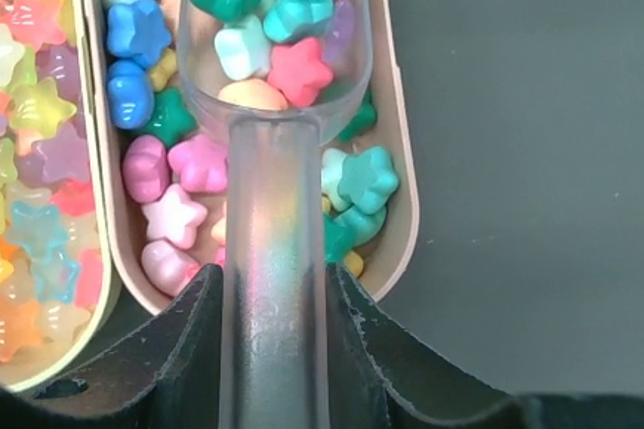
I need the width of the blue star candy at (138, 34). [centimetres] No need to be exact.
2 cm
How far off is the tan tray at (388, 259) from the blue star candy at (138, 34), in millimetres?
115 mm
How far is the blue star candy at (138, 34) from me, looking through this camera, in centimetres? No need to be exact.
19 cm
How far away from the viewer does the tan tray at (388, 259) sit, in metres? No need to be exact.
0.20 m
